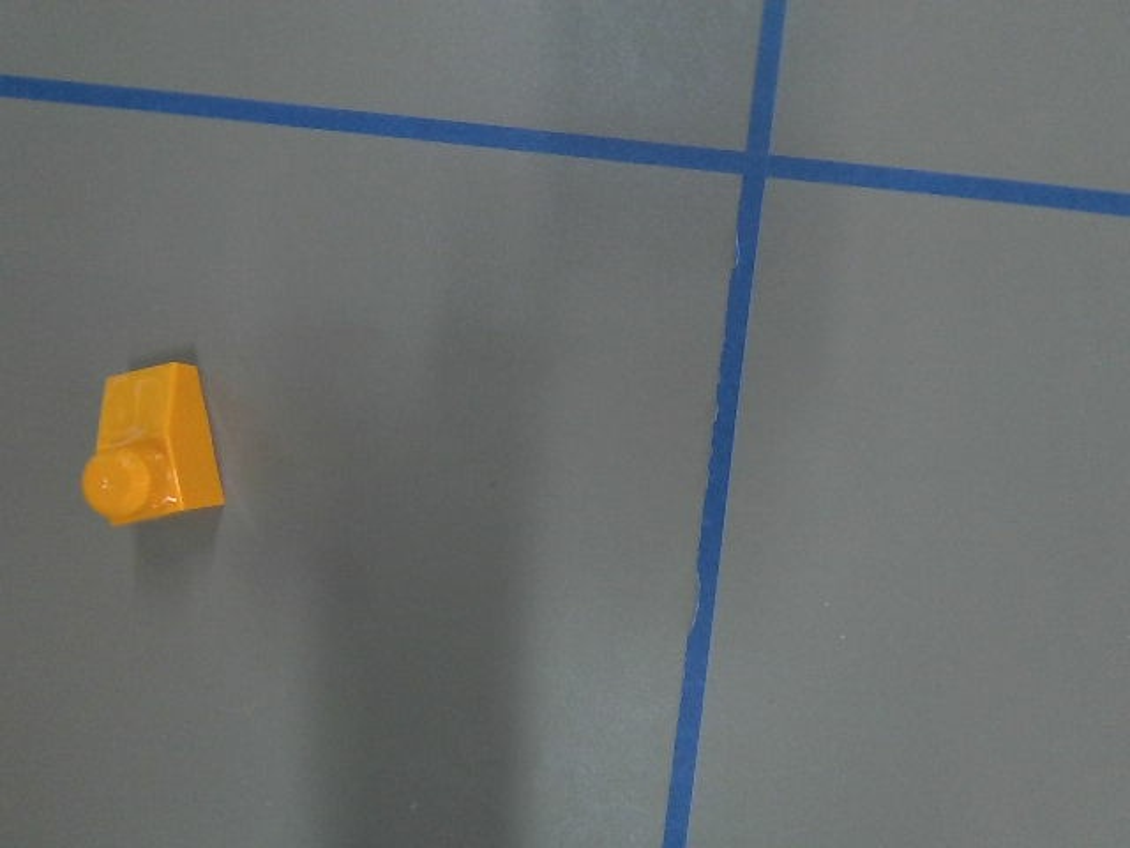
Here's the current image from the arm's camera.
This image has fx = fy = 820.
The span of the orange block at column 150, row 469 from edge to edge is 4.8 centimetres.
